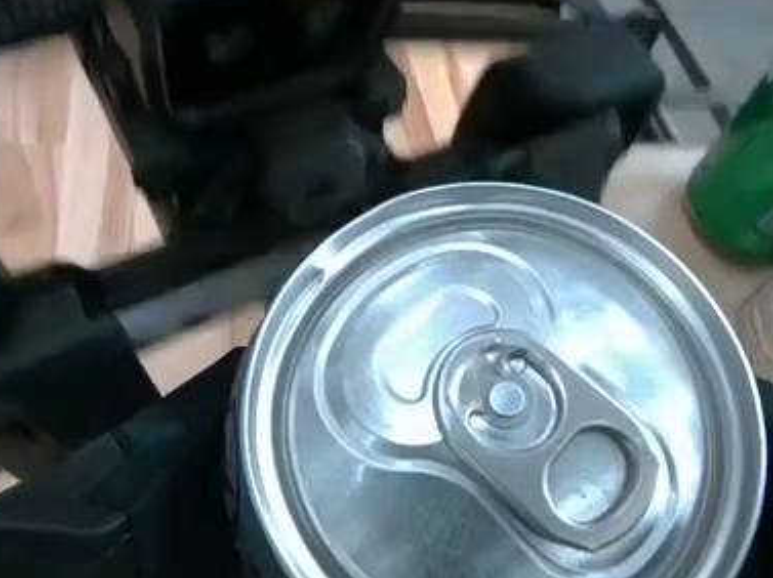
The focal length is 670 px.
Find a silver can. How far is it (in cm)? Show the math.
Position in the image: (499, 423)
Endpoints: (236, 414), (759, 414)
Size in the image = 759 - 236 = 523 px
Real size ≈ 6.1 cm
Distance = focal length × real size / size in the image = 670 × 6.1 / 523 = 7.8 cm
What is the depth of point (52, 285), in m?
0.118
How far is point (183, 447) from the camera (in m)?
0.072
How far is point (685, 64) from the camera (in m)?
2.105
